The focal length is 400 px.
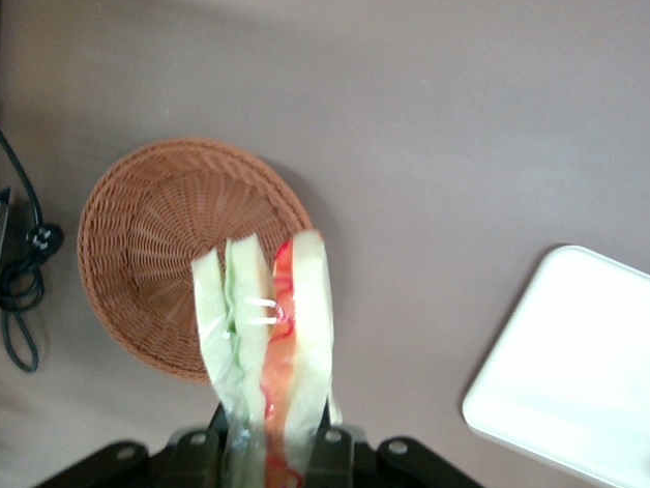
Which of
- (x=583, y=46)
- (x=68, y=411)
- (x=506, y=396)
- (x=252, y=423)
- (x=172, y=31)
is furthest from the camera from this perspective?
(x=68, y=411)

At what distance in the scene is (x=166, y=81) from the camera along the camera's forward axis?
0.48 meters

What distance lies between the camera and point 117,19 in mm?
472

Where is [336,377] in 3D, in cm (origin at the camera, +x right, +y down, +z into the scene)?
(1.6, 17.6, 52.4)

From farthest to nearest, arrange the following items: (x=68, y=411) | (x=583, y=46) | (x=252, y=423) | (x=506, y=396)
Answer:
(x=68, y=411) → (x=506, y=396) → (x=583, y=46) → (x=252, y=423)

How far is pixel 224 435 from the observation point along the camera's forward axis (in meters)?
0.13

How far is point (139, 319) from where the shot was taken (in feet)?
1.67

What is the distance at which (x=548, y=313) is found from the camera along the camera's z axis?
47.4 cm

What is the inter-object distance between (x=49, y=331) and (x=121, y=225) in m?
0.21

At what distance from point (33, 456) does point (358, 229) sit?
0.60m

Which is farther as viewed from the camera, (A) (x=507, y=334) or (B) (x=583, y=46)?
(A) (x=507, y=334)

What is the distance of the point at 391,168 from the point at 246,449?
387mm

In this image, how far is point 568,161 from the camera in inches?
17.41

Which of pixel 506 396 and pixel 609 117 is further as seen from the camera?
pixel 506 396

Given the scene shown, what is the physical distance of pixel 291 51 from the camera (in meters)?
0.46

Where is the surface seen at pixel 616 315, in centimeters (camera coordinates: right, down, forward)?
(34.4, 8.4, 46.6)

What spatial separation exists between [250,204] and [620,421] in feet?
1.73

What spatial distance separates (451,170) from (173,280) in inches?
14.32

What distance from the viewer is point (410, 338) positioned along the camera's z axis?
50.2 centimetres

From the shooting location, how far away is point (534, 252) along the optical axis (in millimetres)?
465

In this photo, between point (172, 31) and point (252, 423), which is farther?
point (172, 31)

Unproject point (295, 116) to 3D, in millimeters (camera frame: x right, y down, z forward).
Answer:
(-34, -147, 468)

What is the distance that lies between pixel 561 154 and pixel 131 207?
502 mm
